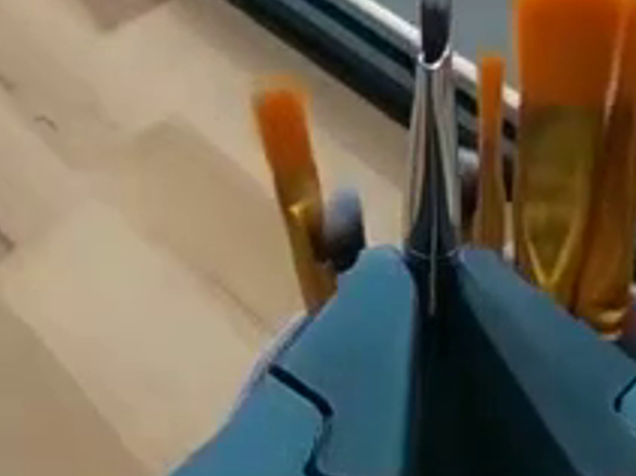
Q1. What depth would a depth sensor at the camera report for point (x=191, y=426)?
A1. 27.8 cm.

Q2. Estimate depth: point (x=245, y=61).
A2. 36.9 cm.

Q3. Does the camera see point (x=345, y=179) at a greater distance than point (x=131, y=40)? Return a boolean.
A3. False

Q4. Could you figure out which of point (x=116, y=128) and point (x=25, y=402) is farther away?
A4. Point (x=116, y=128).

